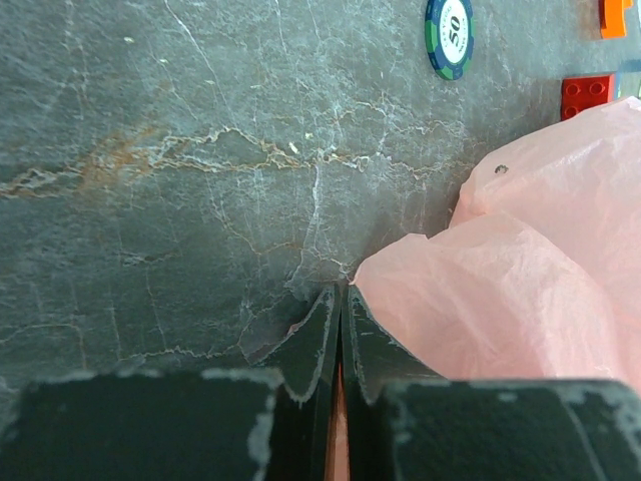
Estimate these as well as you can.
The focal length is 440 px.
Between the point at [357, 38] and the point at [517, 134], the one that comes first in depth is the point at [357, 38].
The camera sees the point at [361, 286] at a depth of 157mm.
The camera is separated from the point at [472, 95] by 210mm.
